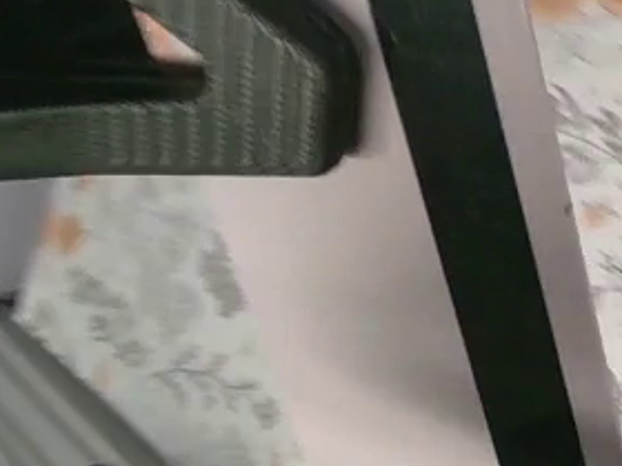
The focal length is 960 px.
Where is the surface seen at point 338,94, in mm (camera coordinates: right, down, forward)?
(3, -14, 100)

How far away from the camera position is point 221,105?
10.6 cm

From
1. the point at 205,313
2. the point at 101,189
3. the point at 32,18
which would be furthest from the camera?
the point at 101,189

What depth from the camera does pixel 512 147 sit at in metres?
0.093

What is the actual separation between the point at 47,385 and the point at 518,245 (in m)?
0.620

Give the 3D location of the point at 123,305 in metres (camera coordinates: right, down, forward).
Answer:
(-0.111, 0.045, 0.633)

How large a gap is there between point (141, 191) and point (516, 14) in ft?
1.827

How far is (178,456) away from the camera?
57.4 cm

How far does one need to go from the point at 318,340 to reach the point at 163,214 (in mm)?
495

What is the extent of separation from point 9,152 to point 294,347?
4.1 centimetres

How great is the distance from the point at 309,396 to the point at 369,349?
0.054 ft

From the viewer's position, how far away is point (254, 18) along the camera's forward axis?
99 millimetres

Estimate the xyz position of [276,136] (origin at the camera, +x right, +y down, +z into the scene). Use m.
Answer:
(-0.003, -0.010, 0.104)

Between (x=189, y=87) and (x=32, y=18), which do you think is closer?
(x=189, y=87)

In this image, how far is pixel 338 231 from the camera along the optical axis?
114 millimetres

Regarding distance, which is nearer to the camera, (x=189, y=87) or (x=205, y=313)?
(x=189, y=87)

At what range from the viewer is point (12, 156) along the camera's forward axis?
0.124m

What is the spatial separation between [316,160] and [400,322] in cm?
2.4

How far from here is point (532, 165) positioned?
0.093m

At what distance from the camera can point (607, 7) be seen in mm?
391

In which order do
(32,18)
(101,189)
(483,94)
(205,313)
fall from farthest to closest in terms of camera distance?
(101,189) > (205,313) > (32,18) > (483,94)

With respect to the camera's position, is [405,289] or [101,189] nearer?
[405,289]

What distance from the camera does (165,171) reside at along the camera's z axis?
0.115m
